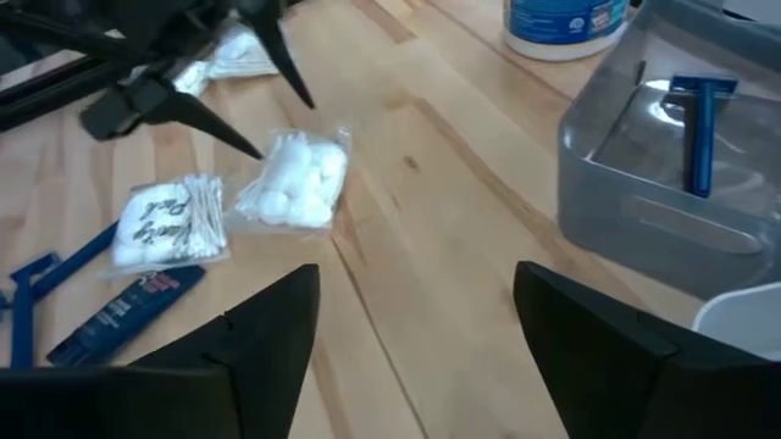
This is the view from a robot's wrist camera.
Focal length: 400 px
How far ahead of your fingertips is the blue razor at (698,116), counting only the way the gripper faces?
18.5 centimetres.
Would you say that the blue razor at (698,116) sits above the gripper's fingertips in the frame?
Yes.
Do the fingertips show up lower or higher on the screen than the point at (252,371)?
Higher.
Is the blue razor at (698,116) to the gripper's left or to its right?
Right.
